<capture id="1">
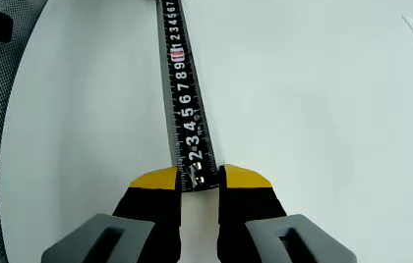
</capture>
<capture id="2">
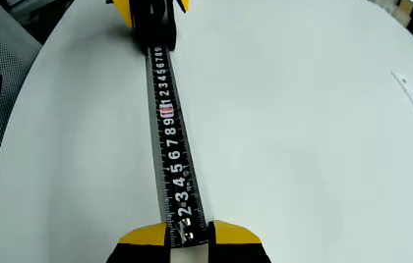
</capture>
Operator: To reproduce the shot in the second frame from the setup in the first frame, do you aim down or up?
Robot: Up.
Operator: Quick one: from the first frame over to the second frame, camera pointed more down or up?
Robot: Up.
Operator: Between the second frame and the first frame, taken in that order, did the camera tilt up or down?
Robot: Down.
